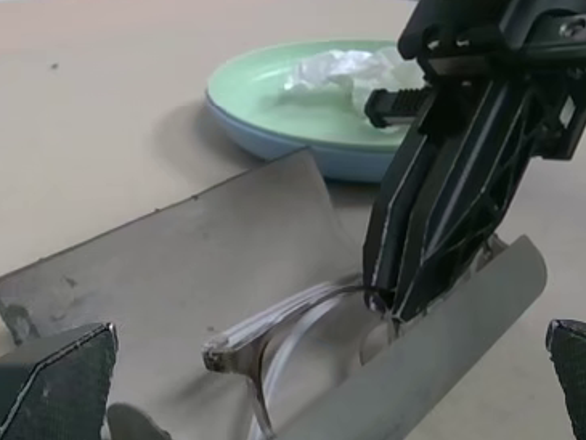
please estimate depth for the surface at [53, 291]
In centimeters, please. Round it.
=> About 20 cm.
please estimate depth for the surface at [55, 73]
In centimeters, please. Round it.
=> About 49 cm.
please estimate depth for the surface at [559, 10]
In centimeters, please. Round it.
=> About 18 cm.
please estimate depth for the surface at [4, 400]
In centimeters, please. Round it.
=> About 7 cm.
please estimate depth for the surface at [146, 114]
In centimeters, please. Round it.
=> About 42 cm.
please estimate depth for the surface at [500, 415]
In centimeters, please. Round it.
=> About 20 cm.
